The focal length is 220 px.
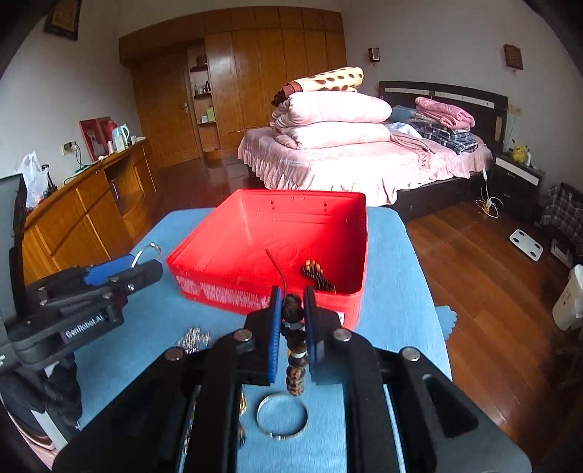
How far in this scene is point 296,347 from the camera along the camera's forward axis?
10.2cm

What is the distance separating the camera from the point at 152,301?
11.66 inches

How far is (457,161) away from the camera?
119.1 cm

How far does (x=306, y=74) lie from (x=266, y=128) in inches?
72.63

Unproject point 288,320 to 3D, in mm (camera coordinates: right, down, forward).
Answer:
(-2, 40, 106)

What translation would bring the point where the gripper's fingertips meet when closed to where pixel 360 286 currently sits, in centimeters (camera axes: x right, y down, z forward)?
(6.4, 0.9, 7.6)

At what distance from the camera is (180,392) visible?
1.88 inches

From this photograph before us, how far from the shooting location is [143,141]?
5.941 feet

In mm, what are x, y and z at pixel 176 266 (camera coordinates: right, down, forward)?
(-147, 35, 256)

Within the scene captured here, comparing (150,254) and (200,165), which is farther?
(200,165)

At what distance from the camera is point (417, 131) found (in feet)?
4.622

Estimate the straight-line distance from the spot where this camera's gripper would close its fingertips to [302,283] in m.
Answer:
0.178

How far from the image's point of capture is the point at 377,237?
375 millimetres

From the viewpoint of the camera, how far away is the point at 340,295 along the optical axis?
0.198 metres

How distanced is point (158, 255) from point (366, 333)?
1.306 feet

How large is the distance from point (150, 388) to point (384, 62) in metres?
3.593

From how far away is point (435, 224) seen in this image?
1.256 metres

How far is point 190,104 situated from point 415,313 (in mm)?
4012

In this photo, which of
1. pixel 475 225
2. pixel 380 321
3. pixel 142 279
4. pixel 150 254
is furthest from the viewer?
pixel 475 225

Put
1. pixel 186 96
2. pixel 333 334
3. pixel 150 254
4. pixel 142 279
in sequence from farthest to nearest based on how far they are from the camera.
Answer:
1. pixel 186 96
2. pixel 150 254
3. pixel 142 279
4. pixel 333 334

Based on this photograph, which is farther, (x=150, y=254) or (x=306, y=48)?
(x=306, y=48)

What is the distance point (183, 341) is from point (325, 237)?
279 millimetres

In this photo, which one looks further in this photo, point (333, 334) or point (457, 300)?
point (457, 300)

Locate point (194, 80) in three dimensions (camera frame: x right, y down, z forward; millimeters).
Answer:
(-1513, -2447, 2582)

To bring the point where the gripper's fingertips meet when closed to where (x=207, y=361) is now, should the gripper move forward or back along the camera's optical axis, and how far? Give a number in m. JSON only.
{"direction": "back", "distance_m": 0.071}

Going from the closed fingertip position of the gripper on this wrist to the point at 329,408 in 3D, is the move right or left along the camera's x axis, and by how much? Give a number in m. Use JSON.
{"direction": "right", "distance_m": 0.033}

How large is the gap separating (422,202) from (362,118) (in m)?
0.635
